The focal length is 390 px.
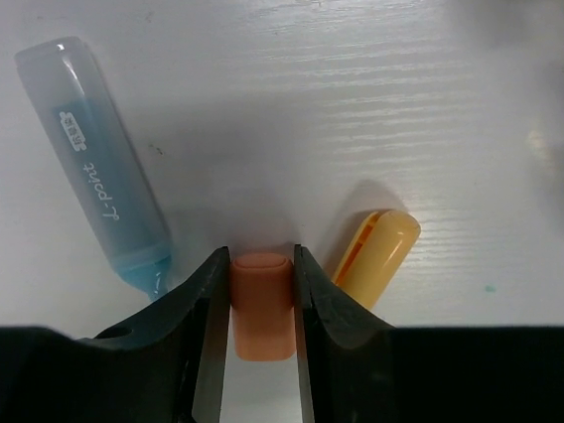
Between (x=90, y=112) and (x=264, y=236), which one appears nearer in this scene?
(x=90, y=112)

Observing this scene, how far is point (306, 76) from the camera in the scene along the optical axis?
133mm

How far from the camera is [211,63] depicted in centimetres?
13.1

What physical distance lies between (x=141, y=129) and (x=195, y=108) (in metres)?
0.02

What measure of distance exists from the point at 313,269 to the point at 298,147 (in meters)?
0.05

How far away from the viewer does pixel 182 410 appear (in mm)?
76

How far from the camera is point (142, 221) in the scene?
0.14 meters

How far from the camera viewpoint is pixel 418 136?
141 mm

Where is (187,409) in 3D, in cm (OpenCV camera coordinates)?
(-1.9, 4.0, 7.9)

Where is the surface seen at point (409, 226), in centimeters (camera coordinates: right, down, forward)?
(4.4, 0.5, 13.5)

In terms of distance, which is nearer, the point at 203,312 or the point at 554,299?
the point at 203,312

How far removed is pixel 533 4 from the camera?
12.6 cm

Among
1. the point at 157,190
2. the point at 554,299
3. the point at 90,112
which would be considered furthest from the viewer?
the point at 554,299

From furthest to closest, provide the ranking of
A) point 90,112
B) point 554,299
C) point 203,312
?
point 554,299 → point 90,112 → point 203,312

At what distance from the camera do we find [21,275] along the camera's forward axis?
15.7cm

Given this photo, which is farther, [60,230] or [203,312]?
[60,230]

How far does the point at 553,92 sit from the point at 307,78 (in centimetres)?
8.6

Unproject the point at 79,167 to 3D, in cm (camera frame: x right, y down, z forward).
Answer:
(-6.7, -1.5, 12.8)

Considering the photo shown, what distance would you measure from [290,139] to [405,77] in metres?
0.04

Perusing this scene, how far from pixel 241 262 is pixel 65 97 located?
80 millimetres

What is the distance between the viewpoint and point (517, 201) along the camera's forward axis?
5.91 inches

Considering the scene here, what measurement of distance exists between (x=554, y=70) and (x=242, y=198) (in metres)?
0.12

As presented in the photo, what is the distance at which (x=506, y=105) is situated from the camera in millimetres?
137
